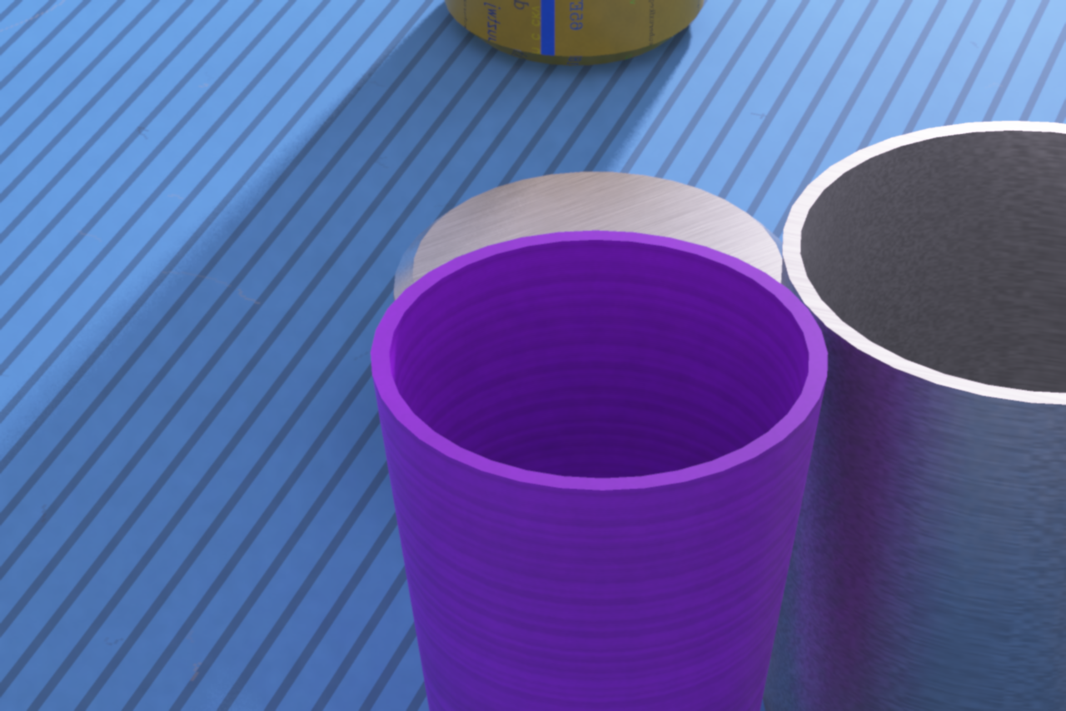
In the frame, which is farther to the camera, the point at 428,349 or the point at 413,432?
the point at 428,349

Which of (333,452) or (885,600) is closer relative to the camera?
(885,600)

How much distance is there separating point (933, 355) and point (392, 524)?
116mm

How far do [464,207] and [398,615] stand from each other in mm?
101

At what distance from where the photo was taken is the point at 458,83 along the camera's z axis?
0.792 metres

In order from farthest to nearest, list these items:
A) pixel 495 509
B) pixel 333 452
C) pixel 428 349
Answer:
pixel 333 452, pixel 428 349, pixel 495 509

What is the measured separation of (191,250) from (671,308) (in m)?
0.210

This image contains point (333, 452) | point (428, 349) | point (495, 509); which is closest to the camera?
point (495, 509)

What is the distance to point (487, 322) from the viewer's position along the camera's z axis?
0.545 m

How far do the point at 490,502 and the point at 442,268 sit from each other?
58 millimetres

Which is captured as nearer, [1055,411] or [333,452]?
[1055,411]

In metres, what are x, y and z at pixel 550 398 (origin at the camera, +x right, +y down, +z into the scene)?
(0.003, 0.008, 0.557)

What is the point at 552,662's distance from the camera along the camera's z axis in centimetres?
51.1

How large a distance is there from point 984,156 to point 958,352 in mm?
44

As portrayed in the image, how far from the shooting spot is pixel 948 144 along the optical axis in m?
0.582

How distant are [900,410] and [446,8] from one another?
0.328 m

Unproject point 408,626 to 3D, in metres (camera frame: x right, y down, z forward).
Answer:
(-0.024, 0.053, 0.618)

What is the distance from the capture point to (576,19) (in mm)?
785

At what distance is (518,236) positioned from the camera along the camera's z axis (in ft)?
2.194

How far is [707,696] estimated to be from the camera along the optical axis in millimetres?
524

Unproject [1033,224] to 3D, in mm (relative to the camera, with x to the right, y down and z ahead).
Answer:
(93, -24, 593)

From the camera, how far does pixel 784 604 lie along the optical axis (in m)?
0.574

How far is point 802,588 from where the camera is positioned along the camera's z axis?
1.852ft
